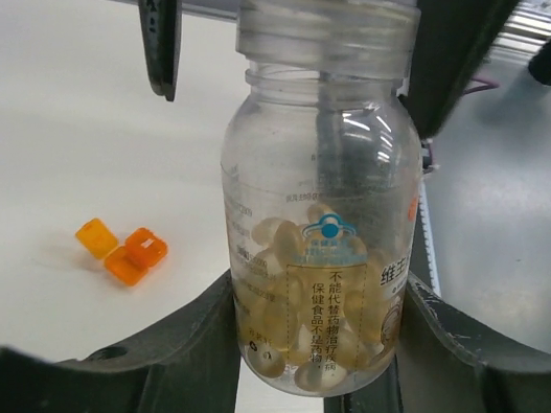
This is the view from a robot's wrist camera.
> Jaw opening for the small orange box located at column 95, row 236?
4 cm
> How far do you reckon the bottle located at column 322, row 153 is from the small orange box located at column 95, row 236?
(A) 158 cm
(B) 81 cm
(C) 311 cm
(D) 41 cm
(D) 41 cm
> Which is farther away in this picture, the bottle or the small orange box located at column 95, row 236?
(A) the bottle
(B) the small orange box
(B) the small orange box
